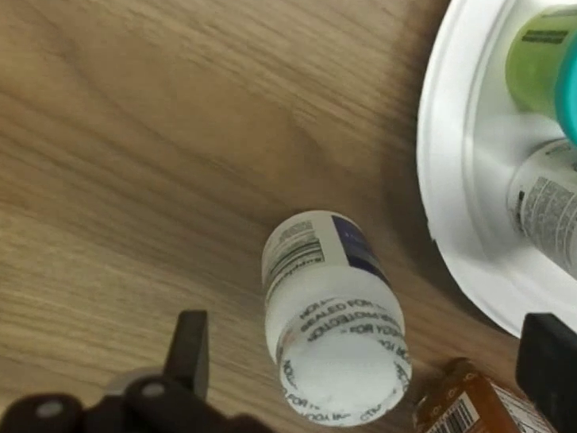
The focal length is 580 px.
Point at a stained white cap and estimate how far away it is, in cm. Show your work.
Location: (343, 350)
Edge pixels: (280, 375), (407, 347)
Size in pixels = √((407 - 280)² + (375 - 347)²) = 130 px
Physical size ≈ 3.8 cm
Distance = focal length × physical size / size in pixels = 580 × 3.8 / 130 = 17.0 cm
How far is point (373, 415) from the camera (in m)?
0.177
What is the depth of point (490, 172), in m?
0.225
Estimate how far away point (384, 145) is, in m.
0.227
